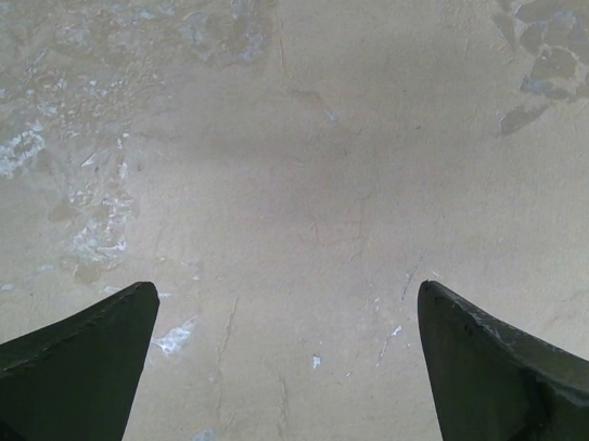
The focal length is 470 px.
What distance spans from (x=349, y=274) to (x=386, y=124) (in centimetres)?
9.3

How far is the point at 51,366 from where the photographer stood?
0.088 meters

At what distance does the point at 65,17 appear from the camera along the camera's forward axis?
24.8cm

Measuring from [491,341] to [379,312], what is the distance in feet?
0.665

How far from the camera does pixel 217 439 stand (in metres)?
0.296

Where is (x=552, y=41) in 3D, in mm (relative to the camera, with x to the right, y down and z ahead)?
(157, -109, 274)

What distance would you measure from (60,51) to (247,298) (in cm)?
17.1

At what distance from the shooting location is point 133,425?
0.289 m

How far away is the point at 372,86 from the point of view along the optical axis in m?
0.269

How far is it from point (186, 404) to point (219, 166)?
14.8 cm

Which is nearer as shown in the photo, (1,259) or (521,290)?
(1,259)

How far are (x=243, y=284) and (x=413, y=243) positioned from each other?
0.107 m

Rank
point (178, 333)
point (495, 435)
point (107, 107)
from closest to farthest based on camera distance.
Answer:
1. point (495, 435)
2. point (107, 107)
3. point (178, 333)

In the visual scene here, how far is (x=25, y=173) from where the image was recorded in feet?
0.850

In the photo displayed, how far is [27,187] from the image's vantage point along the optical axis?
10.25 inches

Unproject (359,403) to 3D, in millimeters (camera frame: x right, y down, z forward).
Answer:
(42, 119, 302)

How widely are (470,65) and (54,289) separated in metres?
0.275

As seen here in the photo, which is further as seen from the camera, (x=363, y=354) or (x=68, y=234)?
(x=363, y=354)

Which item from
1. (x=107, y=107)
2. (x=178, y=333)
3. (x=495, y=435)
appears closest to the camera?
(x=495, y=435)

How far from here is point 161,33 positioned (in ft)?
0.832

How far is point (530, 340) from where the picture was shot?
0.093 metres

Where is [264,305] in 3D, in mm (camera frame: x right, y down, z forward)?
(-18, 51, 284)

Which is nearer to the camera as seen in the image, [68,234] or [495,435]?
[495,435]
